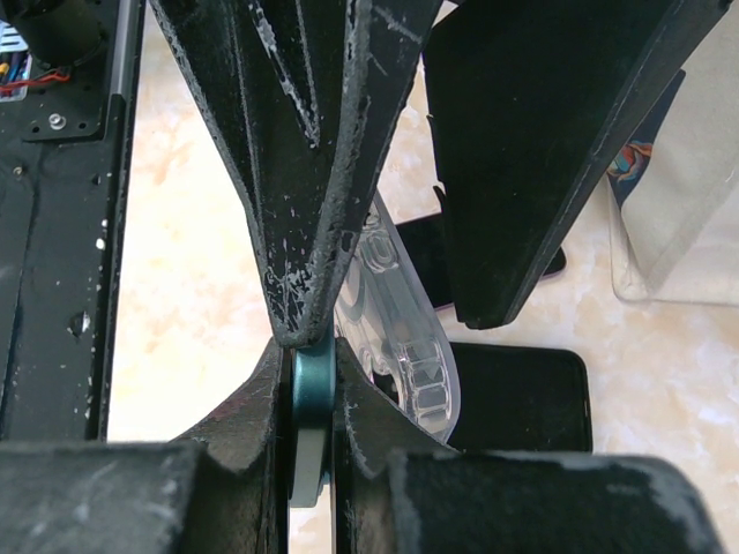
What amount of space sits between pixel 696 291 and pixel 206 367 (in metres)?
0.352

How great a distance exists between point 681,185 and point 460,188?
24.1 centimetres

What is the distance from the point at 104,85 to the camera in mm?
417

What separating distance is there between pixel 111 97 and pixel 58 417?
27.2cm

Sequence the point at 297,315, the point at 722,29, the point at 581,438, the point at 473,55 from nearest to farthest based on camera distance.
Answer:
the point at 297,315 < the point at 473,55 < the point at 722,29 < the point at 581,438

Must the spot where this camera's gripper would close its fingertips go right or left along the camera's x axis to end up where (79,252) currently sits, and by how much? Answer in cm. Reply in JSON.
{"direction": "left", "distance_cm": 21.1}

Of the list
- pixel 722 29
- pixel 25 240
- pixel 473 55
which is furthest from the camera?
pixel 25 240

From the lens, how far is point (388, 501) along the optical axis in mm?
34

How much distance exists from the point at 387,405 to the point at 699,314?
36.1 centimetres

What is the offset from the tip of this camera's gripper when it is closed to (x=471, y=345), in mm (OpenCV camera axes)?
(86, 26, 205)

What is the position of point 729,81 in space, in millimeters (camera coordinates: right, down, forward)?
(168, -92, 247)

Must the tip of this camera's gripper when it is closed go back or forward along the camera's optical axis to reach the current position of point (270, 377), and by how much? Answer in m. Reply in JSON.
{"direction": "back", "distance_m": 0.042}

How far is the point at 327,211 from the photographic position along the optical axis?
7.6 cm

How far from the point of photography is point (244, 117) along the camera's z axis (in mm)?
90

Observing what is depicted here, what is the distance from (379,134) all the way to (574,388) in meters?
0.321

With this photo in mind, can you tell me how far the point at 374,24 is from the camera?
0.061 meters

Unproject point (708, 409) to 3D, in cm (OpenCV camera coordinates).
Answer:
(22.5, 8.8, 34.9)

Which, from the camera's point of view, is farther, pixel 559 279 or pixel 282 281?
pixel 559 279

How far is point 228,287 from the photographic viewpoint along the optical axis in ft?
1.208

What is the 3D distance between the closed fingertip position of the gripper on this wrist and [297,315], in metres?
0.064

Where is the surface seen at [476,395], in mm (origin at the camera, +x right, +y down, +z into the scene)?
(71, 80, 342)

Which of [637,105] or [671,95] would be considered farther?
[671,95]

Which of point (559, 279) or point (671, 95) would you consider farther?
point (559, 279)

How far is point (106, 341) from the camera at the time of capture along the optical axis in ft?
1.155

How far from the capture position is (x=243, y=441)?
0.073m

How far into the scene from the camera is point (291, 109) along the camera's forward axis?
0.262ft

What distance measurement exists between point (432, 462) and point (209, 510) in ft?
0.054
